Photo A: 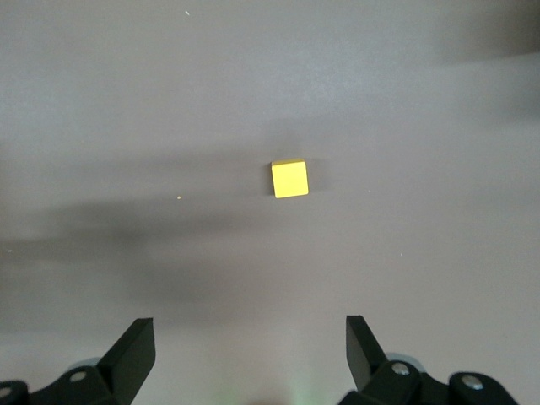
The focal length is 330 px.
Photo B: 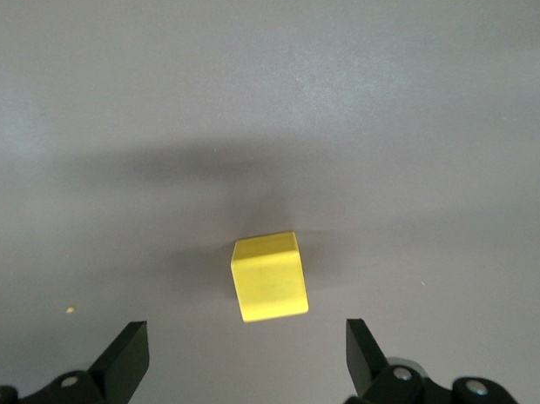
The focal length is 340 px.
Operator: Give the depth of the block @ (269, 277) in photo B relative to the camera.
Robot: Approx. 246 mm
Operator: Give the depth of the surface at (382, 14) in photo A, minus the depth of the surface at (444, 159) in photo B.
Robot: 195 mm
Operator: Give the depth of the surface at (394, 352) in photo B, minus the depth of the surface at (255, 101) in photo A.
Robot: -184 mm
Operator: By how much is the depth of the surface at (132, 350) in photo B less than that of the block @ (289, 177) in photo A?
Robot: 352 mm
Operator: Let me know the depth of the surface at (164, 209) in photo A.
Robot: Approx. 542 mm
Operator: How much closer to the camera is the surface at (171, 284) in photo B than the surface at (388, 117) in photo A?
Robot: 210 mm
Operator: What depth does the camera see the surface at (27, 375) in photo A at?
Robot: Approx. 631 mm
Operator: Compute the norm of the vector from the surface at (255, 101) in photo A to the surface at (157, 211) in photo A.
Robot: Approx. 240 mm
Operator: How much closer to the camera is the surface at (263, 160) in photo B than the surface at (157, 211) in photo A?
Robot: 274 mm
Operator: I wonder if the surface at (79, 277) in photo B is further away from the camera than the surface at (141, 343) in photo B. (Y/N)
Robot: Y
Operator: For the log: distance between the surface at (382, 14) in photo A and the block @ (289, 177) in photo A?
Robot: Approx. 270 mm
